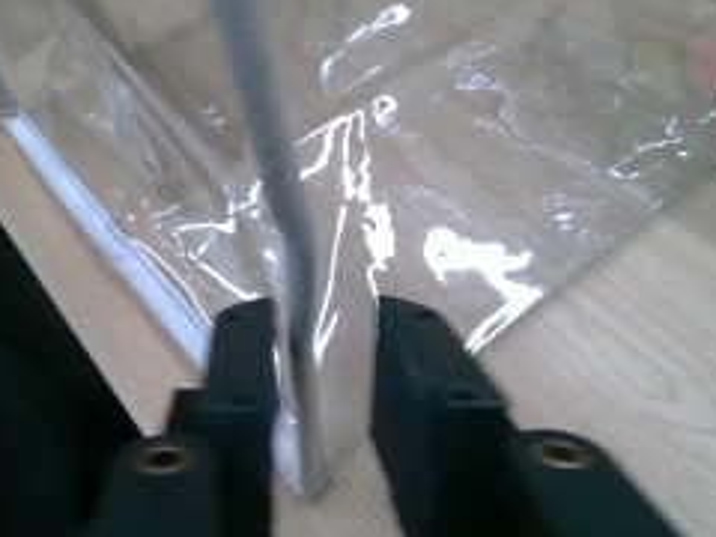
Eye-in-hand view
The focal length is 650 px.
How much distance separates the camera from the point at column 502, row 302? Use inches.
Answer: around 7.9in
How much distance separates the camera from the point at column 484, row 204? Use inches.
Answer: around 8.7in
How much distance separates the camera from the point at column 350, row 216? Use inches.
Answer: around 8.7in
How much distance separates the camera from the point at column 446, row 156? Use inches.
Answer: around 9.2in
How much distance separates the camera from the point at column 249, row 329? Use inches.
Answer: around 3.6in
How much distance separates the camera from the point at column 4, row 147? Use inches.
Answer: around 9.8in
